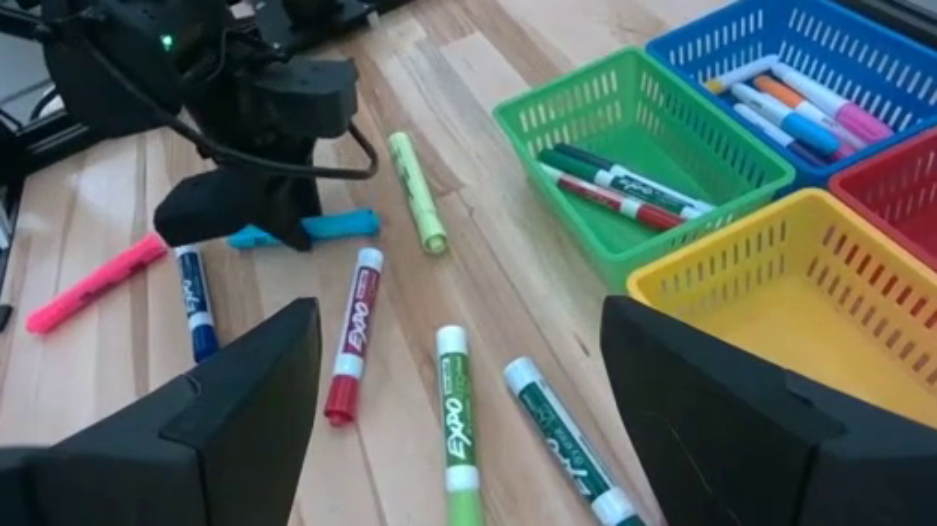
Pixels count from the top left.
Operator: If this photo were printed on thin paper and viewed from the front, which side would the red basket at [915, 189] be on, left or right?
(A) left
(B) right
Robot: B
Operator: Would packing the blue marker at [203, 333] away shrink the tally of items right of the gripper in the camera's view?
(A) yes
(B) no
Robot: B
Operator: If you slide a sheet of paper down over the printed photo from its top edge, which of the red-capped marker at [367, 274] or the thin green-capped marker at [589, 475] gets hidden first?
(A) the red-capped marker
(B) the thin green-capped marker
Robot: A
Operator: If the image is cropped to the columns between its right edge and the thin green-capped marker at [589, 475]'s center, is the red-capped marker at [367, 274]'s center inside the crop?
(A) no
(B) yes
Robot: A
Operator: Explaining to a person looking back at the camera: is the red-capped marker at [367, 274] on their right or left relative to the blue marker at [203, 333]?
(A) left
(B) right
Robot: A
